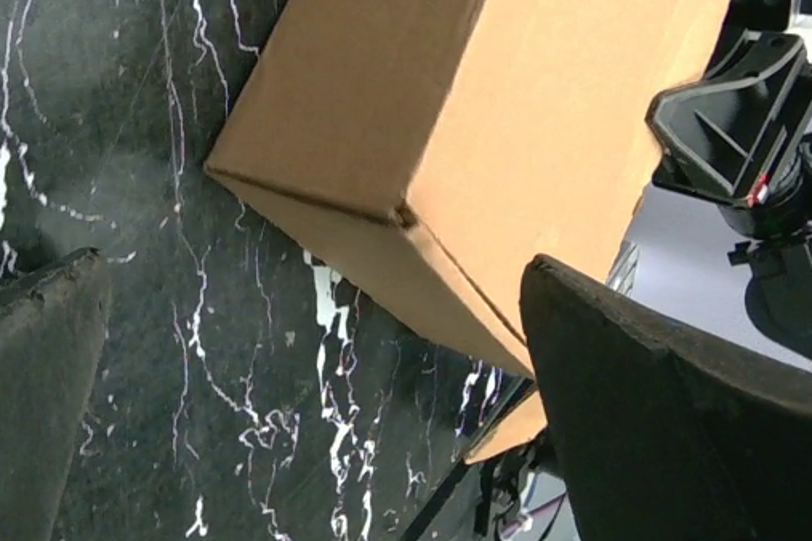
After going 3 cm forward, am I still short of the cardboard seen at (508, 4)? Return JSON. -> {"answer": true}
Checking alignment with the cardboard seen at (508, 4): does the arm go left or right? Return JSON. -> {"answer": "right"}
